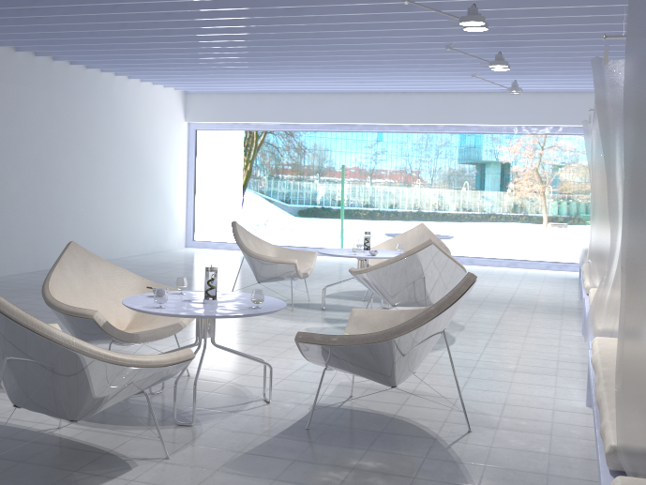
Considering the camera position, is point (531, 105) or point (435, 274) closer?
point (435, 274)

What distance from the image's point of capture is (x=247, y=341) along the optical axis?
594 cm

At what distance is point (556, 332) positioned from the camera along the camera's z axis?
6779mm

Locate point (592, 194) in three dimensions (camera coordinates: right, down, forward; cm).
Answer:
(210, -38, 660)

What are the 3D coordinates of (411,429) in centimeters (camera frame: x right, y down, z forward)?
(42, 89, 399)

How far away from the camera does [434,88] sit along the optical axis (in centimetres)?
1151

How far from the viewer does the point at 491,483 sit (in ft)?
10.9

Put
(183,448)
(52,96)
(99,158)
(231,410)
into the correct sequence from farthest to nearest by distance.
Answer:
(99,158) > (52,96) > (231,410) > (183,448)

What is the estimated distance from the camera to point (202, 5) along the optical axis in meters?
6.41

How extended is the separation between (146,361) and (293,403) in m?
1.39

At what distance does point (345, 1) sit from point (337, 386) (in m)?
2.92

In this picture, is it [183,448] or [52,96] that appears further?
[52,96]

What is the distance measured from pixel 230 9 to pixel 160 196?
6.04 meters

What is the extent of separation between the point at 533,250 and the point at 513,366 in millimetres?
8225

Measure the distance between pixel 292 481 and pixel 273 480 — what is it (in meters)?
0.08

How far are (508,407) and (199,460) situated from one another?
71.1 inches

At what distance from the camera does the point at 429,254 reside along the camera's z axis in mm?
6176

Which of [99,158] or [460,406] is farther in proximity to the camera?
[99,158]

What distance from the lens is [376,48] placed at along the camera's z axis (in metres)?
8.17

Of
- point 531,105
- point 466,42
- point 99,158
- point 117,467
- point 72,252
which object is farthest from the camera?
point 531,105

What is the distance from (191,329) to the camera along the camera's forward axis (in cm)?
628

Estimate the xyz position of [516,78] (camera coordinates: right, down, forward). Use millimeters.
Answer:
(2344, -1996, 10186)

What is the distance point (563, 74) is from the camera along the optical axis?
31.8 feet
